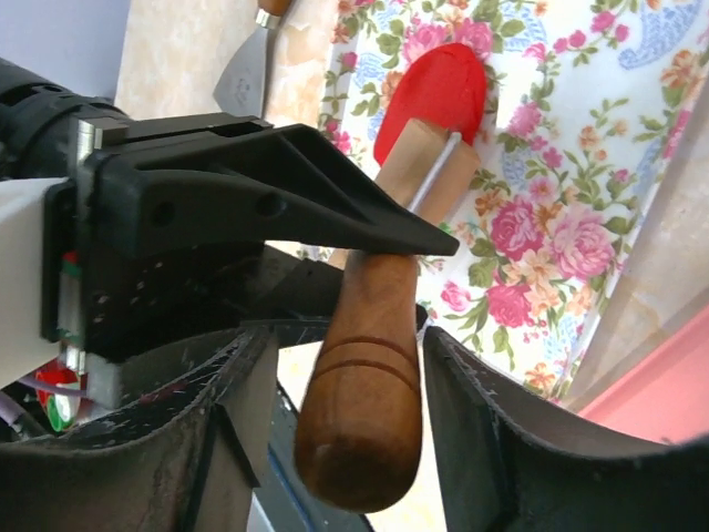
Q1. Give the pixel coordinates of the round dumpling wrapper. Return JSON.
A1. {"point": null}

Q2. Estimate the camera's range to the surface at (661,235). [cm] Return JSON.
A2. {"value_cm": 20.1}

